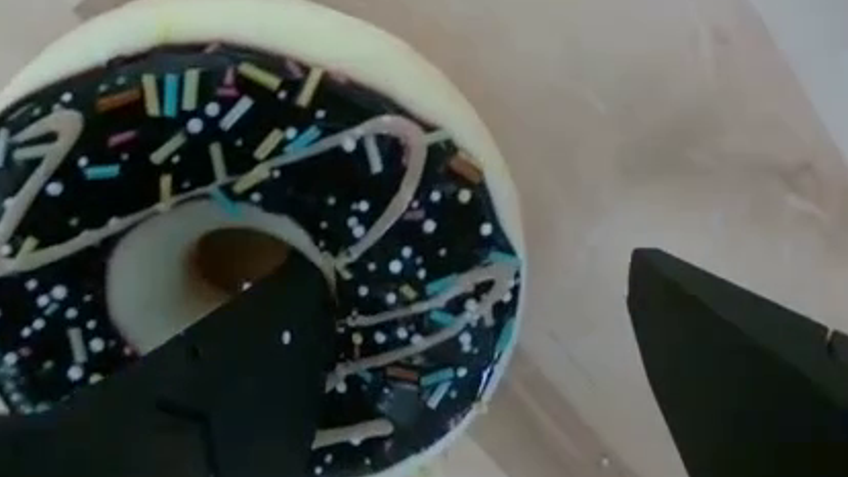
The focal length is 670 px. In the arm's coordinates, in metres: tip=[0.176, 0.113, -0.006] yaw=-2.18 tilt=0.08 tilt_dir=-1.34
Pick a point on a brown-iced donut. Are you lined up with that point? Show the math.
Brown-iced donut: pixel (246, 261)
Where the gripper would land: (484, 272)
Gap right in the picture ≈ -0.037 m
Gap up in the picture ≈ 0.006 m
Picture right, in the arm's axes = (cos(yaw), sin(yaw)) = (cos(-2.18), sin(-2.18)) = (-0.572, -0.820)
Picture up, in the arm's axes = (-sin(yaw), cos(yaw)) = (0.820, -0.572)
Move = gap right × picture right + gap up × picture up = -0.037 × (-0.572, -0.820) + 0.006 × (0.820, -0.572) = (0.026, 0.027) m
Target = tip + move = (0.176, 0.113) + (0.026, 0.027) = (0.202, 0.140) m
Length of the move = √(0.026² + 0.027²) = 0.037 m
Lined up (within 0.02 m)? 0.037 ≥ 0.02, so no
